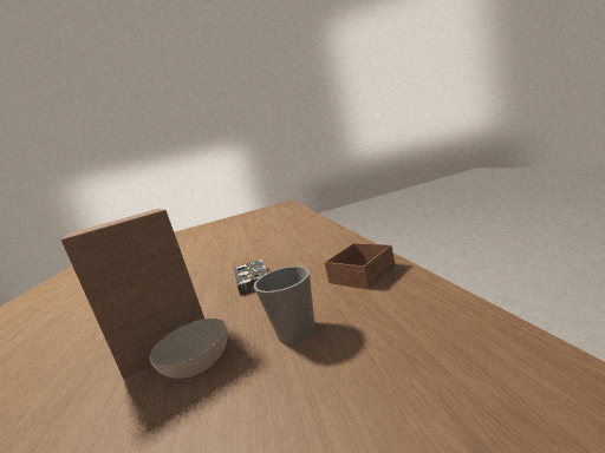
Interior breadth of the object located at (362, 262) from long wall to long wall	8.0 cm
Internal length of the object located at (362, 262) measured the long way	9.0 cm
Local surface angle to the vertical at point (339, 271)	0°
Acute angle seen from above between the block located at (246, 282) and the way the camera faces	13°
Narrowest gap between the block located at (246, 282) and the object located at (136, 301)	8.7 cm
